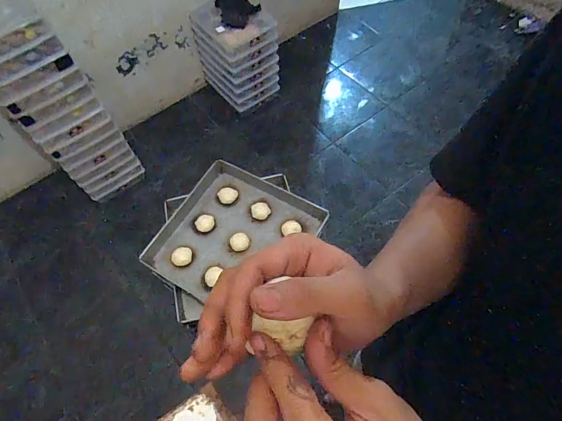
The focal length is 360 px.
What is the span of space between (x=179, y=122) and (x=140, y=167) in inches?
17.54

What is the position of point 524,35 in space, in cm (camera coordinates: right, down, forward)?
(132.0, -95.3, 202.3)

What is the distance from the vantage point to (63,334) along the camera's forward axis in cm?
140.5

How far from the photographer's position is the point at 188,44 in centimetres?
175.7

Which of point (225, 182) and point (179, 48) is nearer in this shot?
point (225, 182)

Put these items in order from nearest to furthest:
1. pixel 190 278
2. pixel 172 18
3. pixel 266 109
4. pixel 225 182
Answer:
pixel 190 278 → pixel 225 182 → pixel 172 18 → pixel 266 109

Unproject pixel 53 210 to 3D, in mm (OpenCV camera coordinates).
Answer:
(-1114, -1, 1683)

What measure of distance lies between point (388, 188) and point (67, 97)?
138.9 cm

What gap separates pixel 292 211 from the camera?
1.11m

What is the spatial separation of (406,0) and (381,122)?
0.75 metres

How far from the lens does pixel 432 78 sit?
2132 millimetres

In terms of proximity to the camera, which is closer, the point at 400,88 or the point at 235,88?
the point at 235,88

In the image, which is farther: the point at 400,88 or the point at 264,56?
the point at 400,88

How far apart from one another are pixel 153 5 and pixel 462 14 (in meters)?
1.62

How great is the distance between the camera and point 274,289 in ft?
0.66

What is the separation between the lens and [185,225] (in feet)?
3.61

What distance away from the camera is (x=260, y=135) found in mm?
2114

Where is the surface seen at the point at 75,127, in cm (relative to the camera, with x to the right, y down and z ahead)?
(-78.3, -31.7, 131.8)

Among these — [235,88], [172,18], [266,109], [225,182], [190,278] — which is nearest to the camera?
[190,278]

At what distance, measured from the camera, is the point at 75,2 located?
1316 mm

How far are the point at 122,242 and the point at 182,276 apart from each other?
92.1cm

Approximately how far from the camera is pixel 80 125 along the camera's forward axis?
1.32 meters

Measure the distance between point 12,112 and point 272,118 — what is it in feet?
4.07
